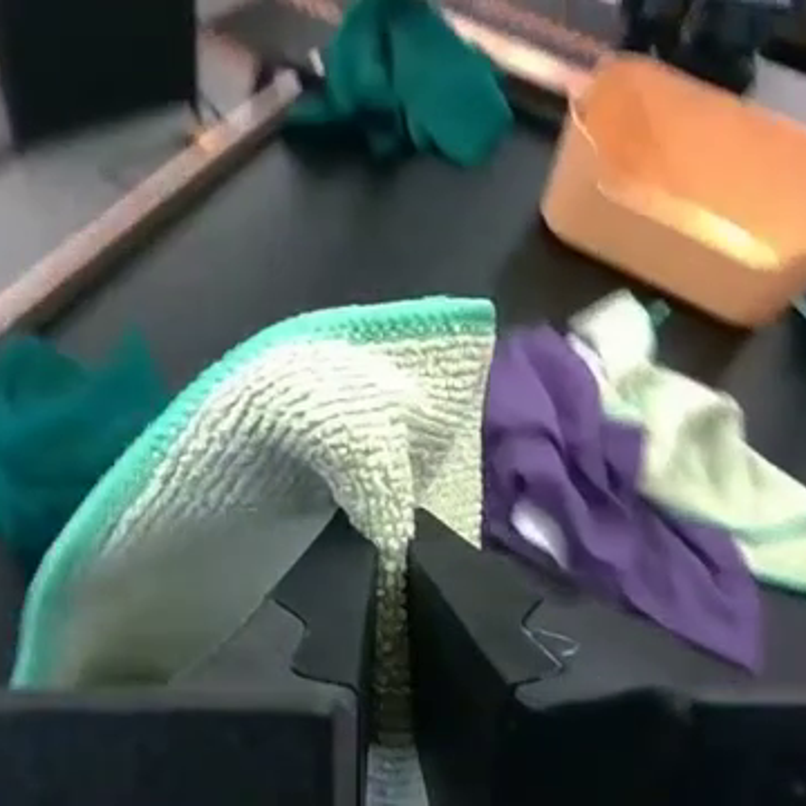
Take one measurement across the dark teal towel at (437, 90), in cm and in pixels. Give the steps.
Physical span ≈ 21.2 cm
Opposite edges: (327, 52), (509, 115)
Span in the image = √((509 − 327)² + (115 − 52)²) = 193 px
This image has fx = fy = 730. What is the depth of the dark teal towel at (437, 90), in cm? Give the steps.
Depth = focal length × physical span ÷ span in the image = 730 × 21.2 ÷ 193 = 80.2 cm
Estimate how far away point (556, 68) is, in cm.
87.5
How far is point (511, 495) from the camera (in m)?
0.499
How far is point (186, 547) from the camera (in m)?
0.107
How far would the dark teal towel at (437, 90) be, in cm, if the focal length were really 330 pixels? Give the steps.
Depth = focal length × physical span ÷ span in the image = 330 × 21.2 ÷ 193 = 36.2 cm
